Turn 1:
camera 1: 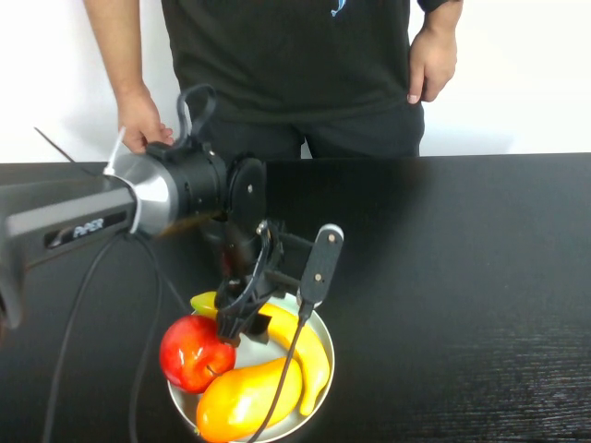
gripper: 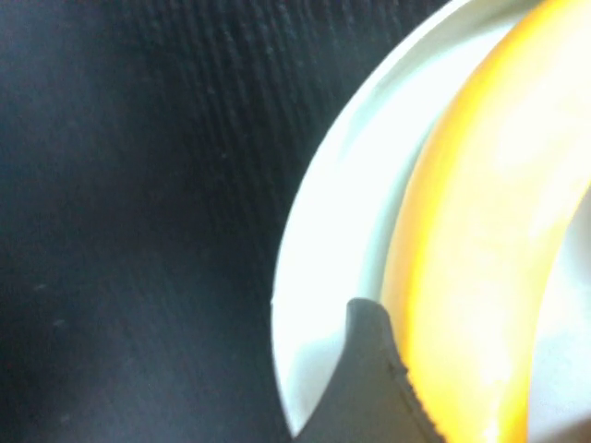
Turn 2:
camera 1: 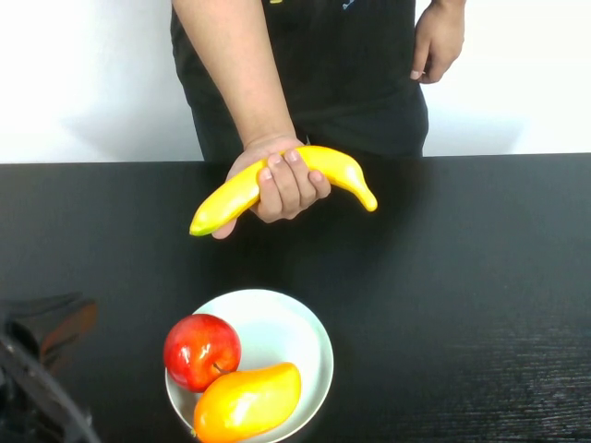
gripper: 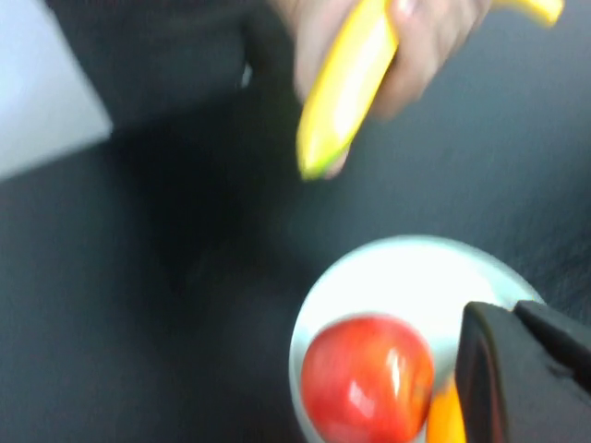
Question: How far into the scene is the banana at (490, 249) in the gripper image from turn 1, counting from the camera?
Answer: 12.7 cm

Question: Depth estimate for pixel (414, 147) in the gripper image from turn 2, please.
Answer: 53.0 cm

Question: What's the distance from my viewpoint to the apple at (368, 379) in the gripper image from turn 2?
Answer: 31.7 cm

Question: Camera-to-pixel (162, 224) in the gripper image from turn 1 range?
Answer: 17.5 cm

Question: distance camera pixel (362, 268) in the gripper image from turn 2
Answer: 45.0 cm

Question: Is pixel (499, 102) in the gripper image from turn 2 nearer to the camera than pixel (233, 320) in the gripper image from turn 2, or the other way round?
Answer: Pixel (233, 320) in the gripper image from turn 2

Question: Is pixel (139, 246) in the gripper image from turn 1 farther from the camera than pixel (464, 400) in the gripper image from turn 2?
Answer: Yes

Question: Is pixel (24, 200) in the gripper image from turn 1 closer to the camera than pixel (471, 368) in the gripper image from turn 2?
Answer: No

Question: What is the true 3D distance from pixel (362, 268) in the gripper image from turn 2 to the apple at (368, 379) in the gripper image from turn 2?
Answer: 14.4 cm

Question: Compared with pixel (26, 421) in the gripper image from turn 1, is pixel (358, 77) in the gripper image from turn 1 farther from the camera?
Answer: No

